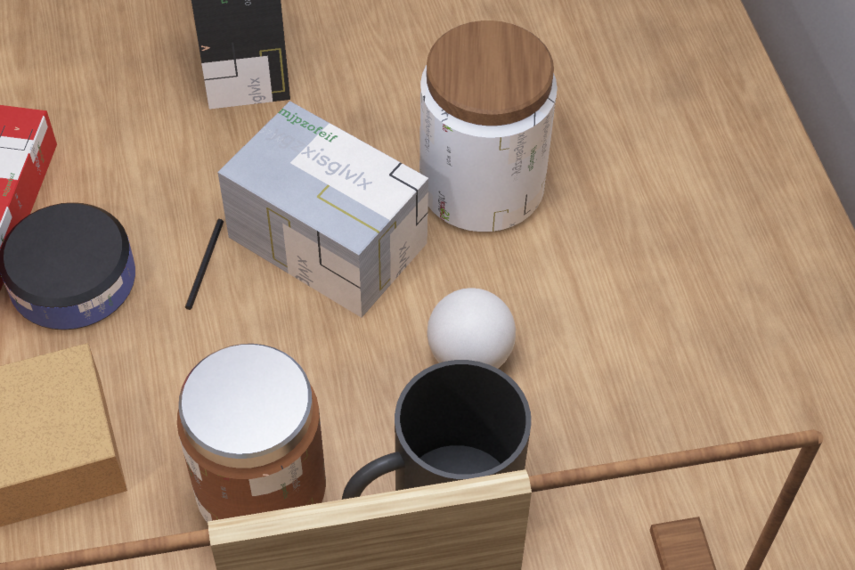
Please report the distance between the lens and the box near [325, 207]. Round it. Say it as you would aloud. ninety-three centimetres
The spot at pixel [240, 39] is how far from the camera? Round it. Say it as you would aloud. one hundred two centimetres
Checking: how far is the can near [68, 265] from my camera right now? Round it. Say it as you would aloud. ninety-five centimetres
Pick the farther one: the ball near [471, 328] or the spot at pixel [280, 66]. the spot at pixel [280, 66]
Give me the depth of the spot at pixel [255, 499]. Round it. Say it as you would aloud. eighty-two centimetres
